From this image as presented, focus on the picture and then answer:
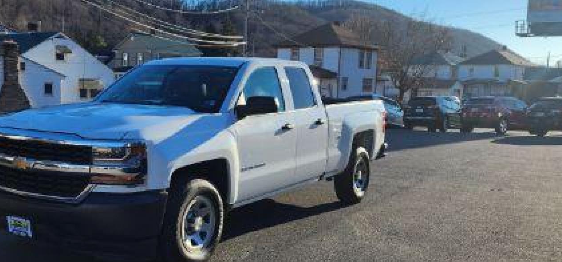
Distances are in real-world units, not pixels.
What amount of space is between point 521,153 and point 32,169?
1551cm

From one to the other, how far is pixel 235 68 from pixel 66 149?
2.16m

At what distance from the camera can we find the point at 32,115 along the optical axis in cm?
499

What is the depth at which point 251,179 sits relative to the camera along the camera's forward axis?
5.84 metres

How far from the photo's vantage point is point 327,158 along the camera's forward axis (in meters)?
7.39

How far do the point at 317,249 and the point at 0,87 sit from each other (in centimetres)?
2759

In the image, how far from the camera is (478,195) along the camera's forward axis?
32.0 ft

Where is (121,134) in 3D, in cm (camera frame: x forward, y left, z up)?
(447, 122, -3)

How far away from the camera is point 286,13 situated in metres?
76.7

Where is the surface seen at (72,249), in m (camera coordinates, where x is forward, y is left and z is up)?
(4.49, 1.62, -0.92)

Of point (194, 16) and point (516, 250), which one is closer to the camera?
point (516, 250)

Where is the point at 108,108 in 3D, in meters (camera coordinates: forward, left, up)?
(5.45, 1.61, 0.22)

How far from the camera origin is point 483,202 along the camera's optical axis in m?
9.14

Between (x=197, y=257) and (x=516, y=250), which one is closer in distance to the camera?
(x=197, y=257)

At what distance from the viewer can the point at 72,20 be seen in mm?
75753

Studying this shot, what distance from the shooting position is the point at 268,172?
20.1 feet

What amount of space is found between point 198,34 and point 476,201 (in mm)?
54467

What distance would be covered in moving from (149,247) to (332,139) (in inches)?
134

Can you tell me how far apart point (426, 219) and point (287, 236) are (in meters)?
2.18

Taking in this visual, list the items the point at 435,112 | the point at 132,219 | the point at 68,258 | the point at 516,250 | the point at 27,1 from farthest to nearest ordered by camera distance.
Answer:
1. the point at 27,1
2. the point at 435,112
3. the point at 516,250
4. the point at 68,258
5. the point at 132,219

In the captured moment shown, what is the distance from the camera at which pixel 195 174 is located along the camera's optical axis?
5.21 m

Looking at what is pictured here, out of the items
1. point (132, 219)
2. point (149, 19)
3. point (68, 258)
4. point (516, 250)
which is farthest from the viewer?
point (149, 19)

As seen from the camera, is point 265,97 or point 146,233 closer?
point 146,233
